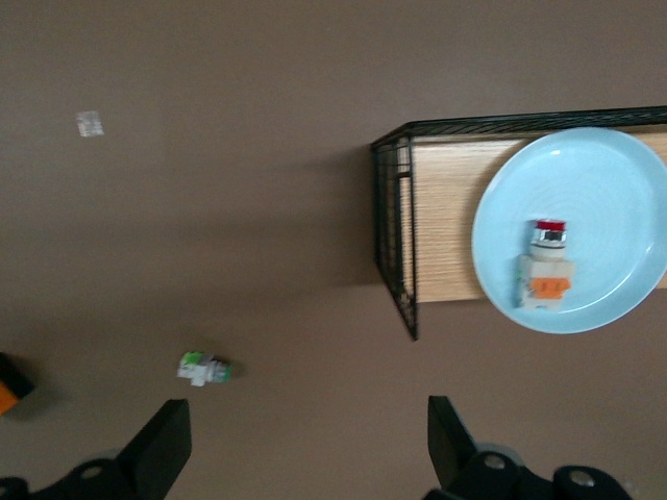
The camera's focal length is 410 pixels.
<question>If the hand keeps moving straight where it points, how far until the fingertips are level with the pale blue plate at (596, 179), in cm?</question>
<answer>about 20.4 centimetres</answer>
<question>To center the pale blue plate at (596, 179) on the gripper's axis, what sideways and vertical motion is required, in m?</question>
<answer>right by 0.242 metres; up by 0.112 metres</answer>
